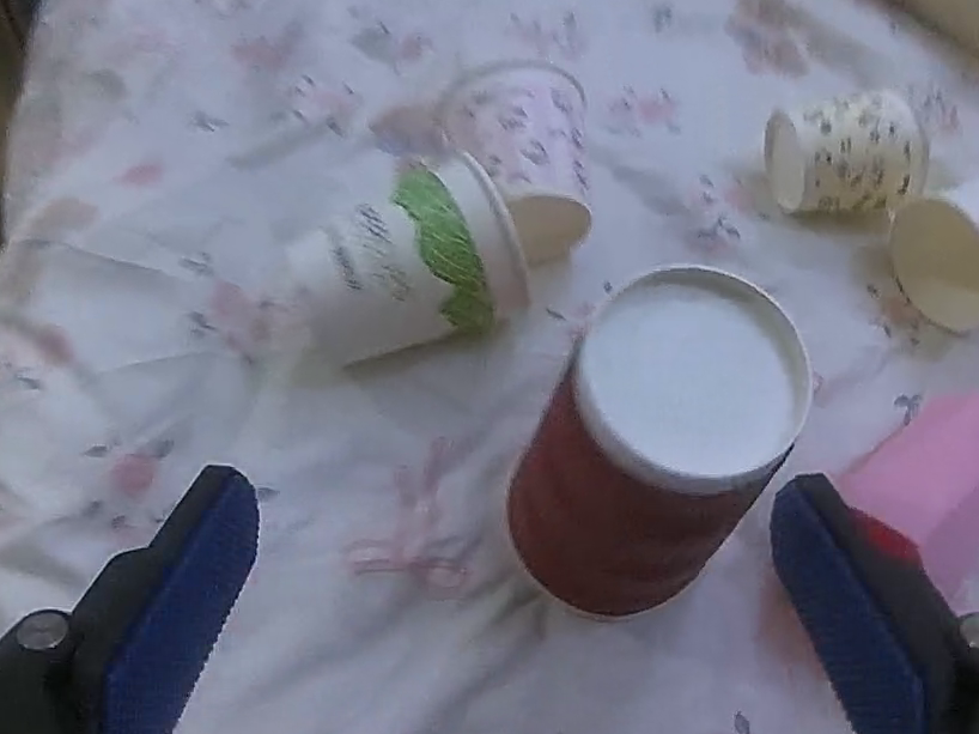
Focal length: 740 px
(1) Going left to right through the image, is the plain white cup located at 962,246 the first of the plain white cup located at 962,246 and the pink-patterned cup located at 517,116 you would count?
Solution: no
(2) Sliding the dark red ribbed paper cup located at 676,408 straight sideways out of the frame, which way is the longer trip, right or left?
Solution: left
(3) In the camera image, which way should you move to go from the pink-patterned cup located at 517,116 toward the dark red ribbed paper cup located at 676,408, left or right?
Solution: right
(4) Sweeping upward from the bottom border of the picture, would the plain white cup located at 962,246 be reached after the pink-patterned cup located at 517,116?
Solution: no
(5) If the image were mirrored left-to-right, which side would the plain white cup located at 962,246 be on relative to the green-print cup located at 431,262, right or left?
Solution: left
